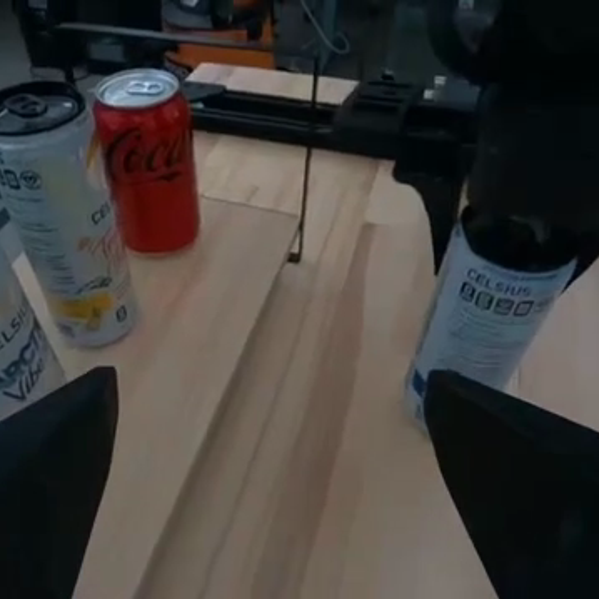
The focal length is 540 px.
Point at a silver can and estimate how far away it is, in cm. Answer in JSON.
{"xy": [35, 119], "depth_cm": 25.6}
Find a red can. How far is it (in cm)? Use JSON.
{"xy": [142, 107], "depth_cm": 33.3}
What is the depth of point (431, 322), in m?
0.295
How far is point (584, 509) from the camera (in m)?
0.067
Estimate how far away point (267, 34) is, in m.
2.344
